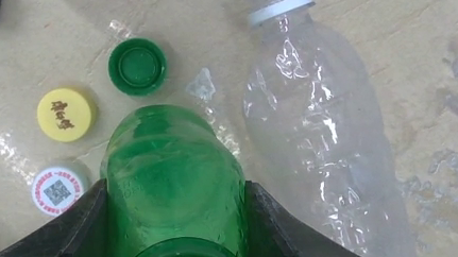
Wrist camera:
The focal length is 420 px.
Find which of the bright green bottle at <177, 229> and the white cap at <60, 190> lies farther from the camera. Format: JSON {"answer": "white cap"}
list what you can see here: A green bottle, a clear plastic bottle, a few loose bottle caps and dark gripper fingers on a greyish surface.
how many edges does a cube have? 12 edges
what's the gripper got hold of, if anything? It looks to be holding a shiny green bottle between its dark fingers.
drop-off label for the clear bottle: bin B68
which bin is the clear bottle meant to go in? It should go in bin B68.
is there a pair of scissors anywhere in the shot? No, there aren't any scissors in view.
